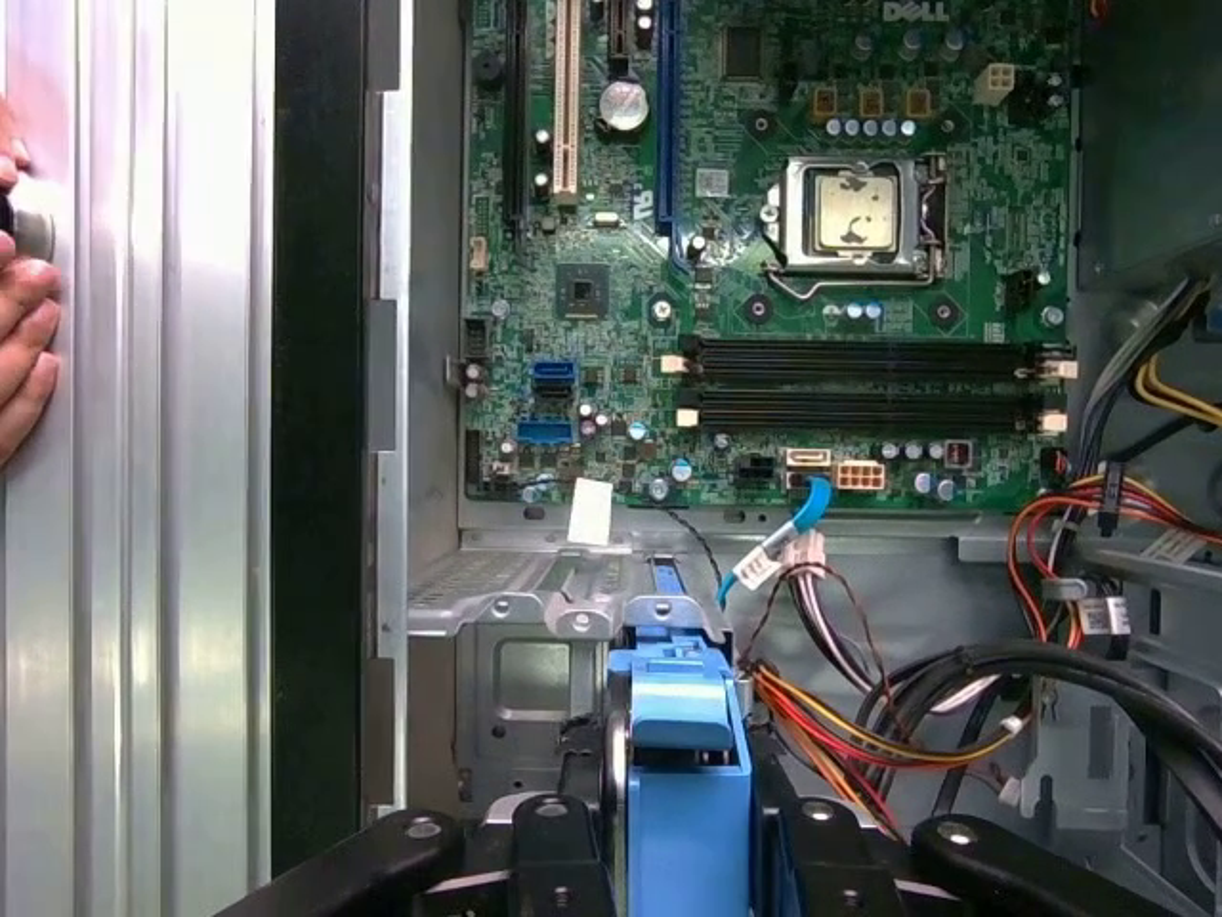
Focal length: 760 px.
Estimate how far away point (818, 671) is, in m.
0.318
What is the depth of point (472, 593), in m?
0.203
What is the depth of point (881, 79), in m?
0.304
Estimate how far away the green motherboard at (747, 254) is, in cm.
31.1
